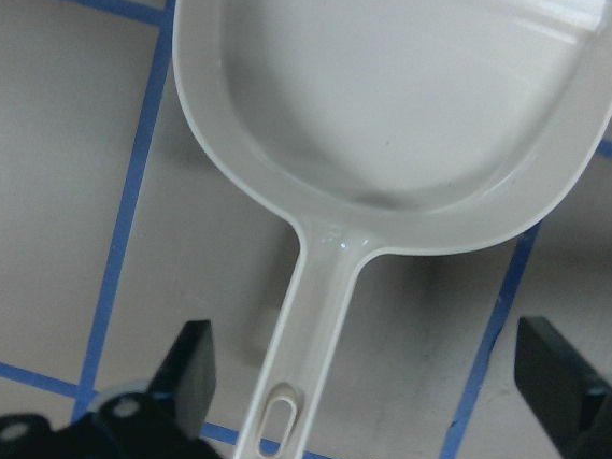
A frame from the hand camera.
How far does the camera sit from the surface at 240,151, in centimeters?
27.7 centimeters
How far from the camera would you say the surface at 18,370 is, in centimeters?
32.4 centimeters
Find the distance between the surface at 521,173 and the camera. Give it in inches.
10.6 inches
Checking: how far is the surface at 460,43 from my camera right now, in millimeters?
272 millimeters
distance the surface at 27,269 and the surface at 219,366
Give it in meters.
0.130 meters
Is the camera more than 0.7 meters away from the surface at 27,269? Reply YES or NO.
NO
